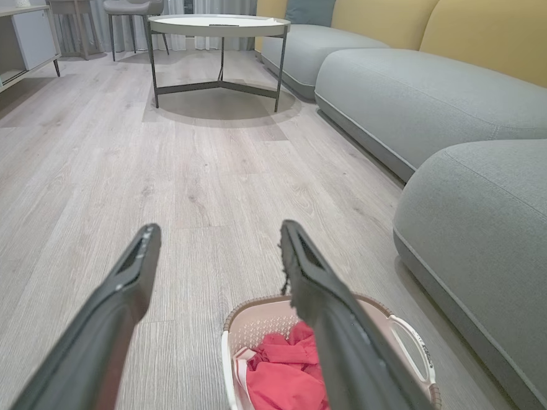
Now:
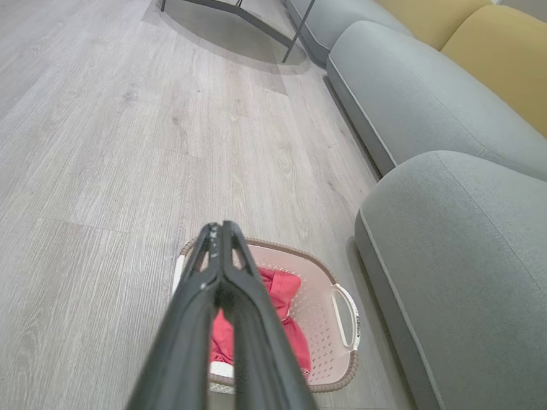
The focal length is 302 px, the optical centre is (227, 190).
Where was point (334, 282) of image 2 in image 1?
[388, 314]
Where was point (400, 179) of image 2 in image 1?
[419, 187]
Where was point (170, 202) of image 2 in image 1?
[207, 277]
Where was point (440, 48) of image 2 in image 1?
[417, 47]
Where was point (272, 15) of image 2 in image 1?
[253, 75]
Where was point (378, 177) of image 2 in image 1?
[402, 187]
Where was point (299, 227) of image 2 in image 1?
[339, 264]
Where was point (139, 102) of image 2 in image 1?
[156, 192]
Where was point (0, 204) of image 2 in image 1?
[56, 325]
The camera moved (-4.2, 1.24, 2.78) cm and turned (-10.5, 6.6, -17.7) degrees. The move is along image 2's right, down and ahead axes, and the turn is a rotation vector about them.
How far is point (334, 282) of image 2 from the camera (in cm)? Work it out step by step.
Same point in image 1: (388, 314)
Lens distortion: small
Without the rotation = (388, 314) rotated by (10.5, -6.6, 17.7) degrees = (306, 283)
Disparity in x = 306 - 334 = -28 px
Pixels from centre = 306 - 227 = 79 px
Depth = (focal length * move right - pixels from centre * move ahead) / disparity = (302 * (-4.2) - 79 * 2.78) / (-28) = (-1268.4 - 219.62) / (-28) = -1488.02 / (-28) = 53.1 cm
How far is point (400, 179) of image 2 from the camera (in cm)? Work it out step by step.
Same point in image 1: (419, 187)
Lens distortion: small
Without the rotation = (419, 187) rotated by (10.5, -6.6, 17.7) degrees = (375, 184)
Disparity in x = 375 - 400 = -25 px
Pixels from centre = 375 - 227 = 148 px
Depth = (focal length * move right - pixels from centre * move ahead) / disparity = (302 * (-4.2) - 148 * 2.78) / (-25) = (-1268.4 - 411.44) / (-25) = -1679.84 / (-25) = 67.2 cm
